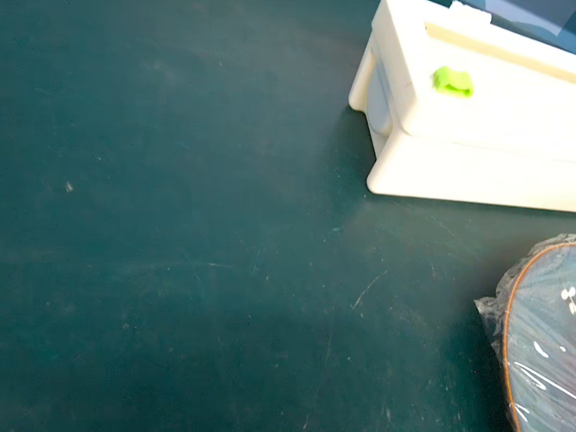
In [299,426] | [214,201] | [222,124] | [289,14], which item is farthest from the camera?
[289,14]

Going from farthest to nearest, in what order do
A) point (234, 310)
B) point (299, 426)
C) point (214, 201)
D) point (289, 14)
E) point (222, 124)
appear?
1. point (289, 14)
2. point (222, 124)
3. point (214, 201)
4. point (234, 310)
5. point (299, 426)

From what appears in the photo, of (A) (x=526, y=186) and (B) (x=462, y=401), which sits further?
(A) (x=526, y=186)

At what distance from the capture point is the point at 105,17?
0.873 ft

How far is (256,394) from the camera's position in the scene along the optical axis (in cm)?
16.8

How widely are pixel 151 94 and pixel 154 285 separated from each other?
0.114 metres

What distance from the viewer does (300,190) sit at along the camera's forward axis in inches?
9.04

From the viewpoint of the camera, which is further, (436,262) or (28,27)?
(28,27)

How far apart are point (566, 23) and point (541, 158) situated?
0.379 metres

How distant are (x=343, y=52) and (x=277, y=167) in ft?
0.426

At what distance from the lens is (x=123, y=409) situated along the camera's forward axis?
158mm

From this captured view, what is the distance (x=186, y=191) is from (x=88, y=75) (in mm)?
88

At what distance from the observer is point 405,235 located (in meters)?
0.228

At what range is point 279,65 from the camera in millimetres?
281

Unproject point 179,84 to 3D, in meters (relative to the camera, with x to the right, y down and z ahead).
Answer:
(-0.063, -0.074, 0.252)

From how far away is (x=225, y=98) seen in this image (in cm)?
25.4

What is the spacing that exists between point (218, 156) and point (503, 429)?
0.720 ft

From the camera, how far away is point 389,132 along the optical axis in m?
0.230

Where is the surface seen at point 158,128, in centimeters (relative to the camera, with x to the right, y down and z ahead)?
(-6.9, -4.5, 23.2)

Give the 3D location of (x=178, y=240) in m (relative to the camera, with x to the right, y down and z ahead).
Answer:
(-0.053, 0.013, 0.200)

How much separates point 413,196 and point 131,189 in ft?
0.555

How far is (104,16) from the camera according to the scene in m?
0.267
